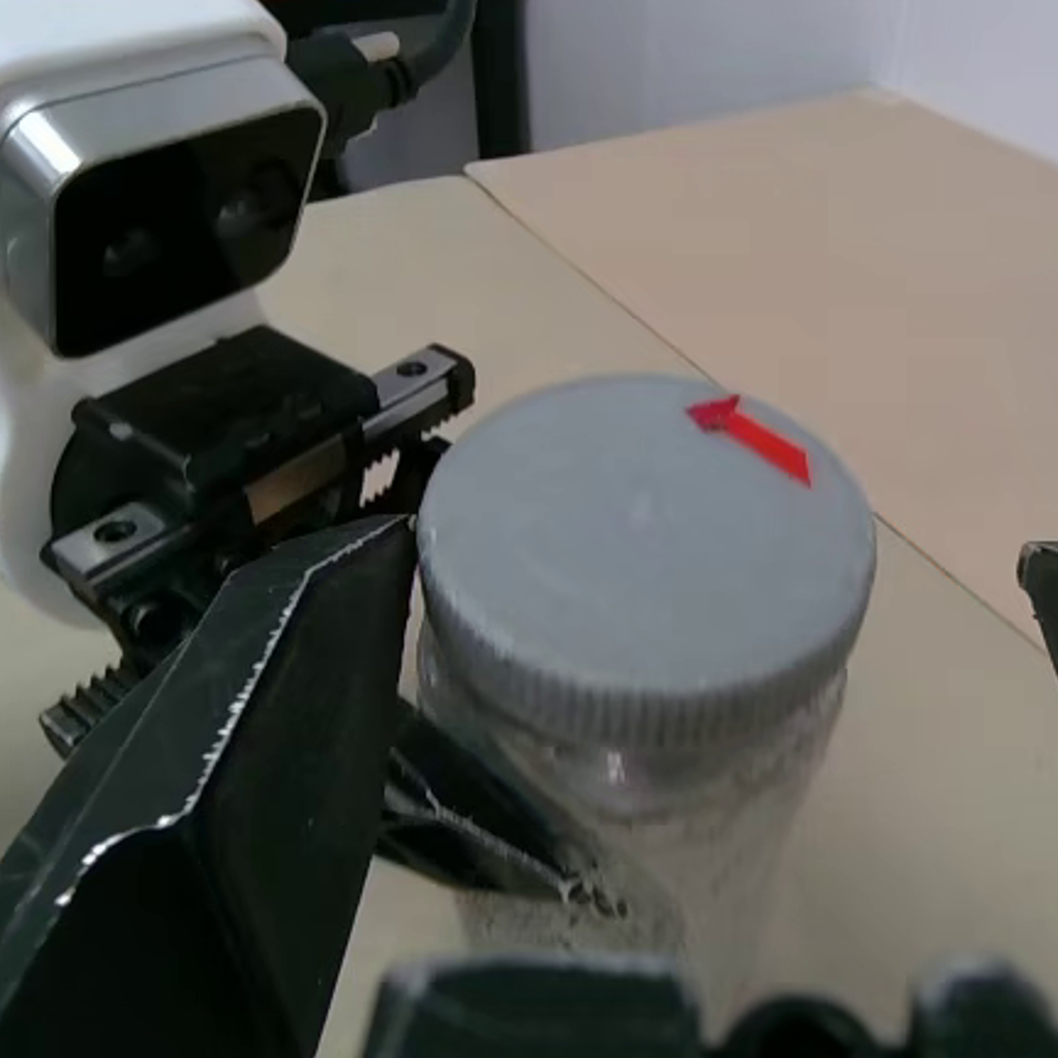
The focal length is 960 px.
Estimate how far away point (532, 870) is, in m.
0.115
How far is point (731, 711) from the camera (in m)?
0.095
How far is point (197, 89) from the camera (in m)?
0.125
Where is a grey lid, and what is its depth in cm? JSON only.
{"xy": [635, 584], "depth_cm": 9.8}
